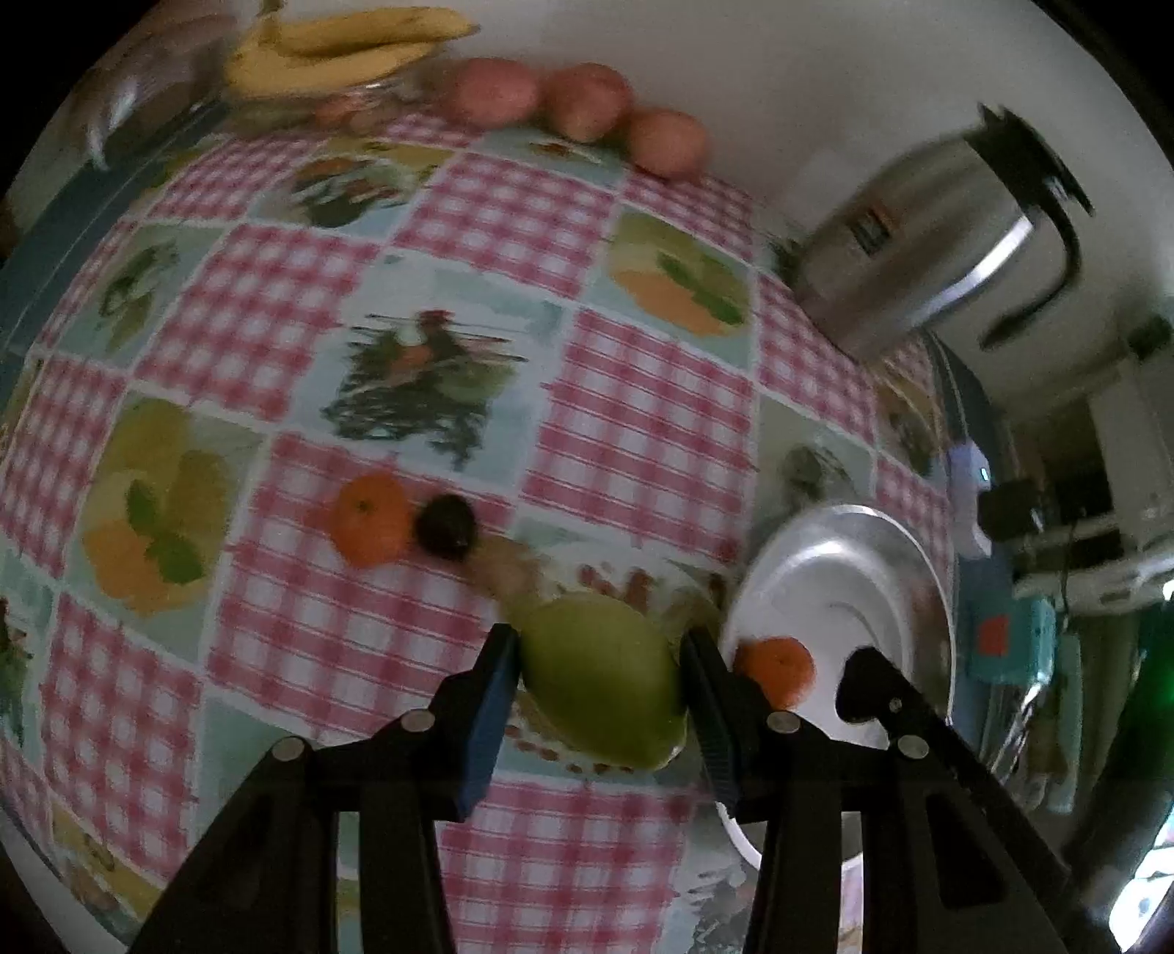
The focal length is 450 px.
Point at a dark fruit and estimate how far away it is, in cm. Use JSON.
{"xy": [446, 525], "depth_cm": 17.3}
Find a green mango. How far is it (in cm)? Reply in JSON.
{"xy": [601, 674], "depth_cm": 9.7}
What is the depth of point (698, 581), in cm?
22.6
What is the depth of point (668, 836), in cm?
18.7
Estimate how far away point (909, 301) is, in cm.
25.3
